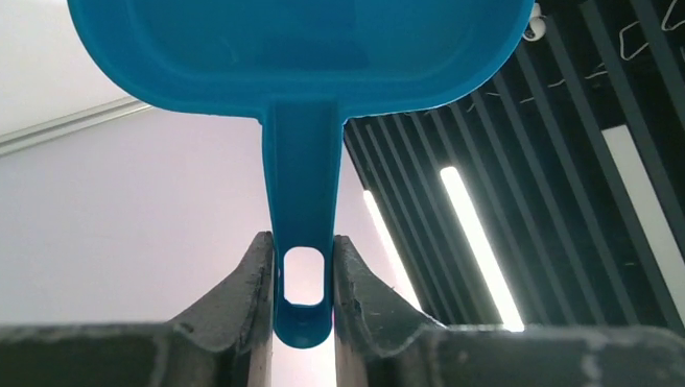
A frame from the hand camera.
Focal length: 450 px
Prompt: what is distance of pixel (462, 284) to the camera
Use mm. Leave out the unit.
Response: 3130

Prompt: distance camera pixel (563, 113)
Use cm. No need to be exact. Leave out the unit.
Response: 214

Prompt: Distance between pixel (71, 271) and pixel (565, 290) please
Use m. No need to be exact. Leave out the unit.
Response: 2.26

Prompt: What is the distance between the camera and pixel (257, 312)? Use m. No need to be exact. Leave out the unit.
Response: 0.08

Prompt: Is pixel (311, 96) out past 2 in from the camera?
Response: Yes

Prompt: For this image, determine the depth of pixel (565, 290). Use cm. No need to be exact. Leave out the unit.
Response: 233

